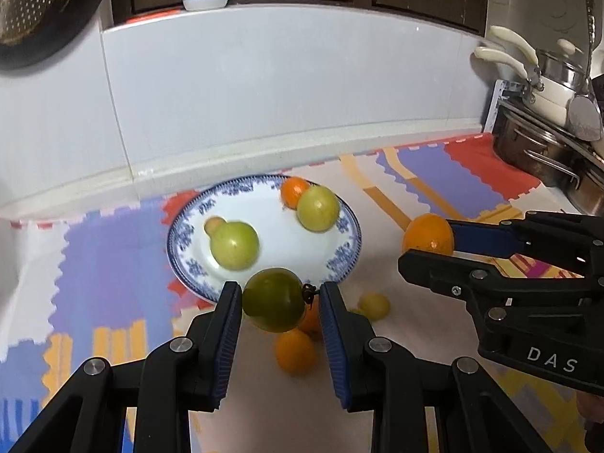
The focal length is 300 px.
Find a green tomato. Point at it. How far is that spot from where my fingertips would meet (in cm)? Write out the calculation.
Where the fingertips would meet: at (279, 291), depth ~ 13.1 cm
Green tomato: at (274, 299), depth ~ 11.5 cm
Forward = object depth - fingertip depth = 11.5 - 13.1 = -1.6 cm
Right of the fingertips ~ -0.2 cm
Down from the fingertips ~ -0.1 cm
Total distance = sqrt(forward**2 + right**2 + down**2) = sqrt((-1.6)**2 + (-0.2)**2 + (-0.1)**2) = 1.6 cm
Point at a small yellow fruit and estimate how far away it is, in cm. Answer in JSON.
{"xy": [375, 304], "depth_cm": 24.3}
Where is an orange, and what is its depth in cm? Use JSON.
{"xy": [428, 234], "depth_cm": 14.6}
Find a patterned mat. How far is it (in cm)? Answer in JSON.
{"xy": [101, 254], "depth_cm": 31.6}
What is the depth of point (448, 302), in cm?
26.1
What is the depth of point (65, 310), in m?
0.250
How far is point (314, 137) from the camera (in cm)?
44.4
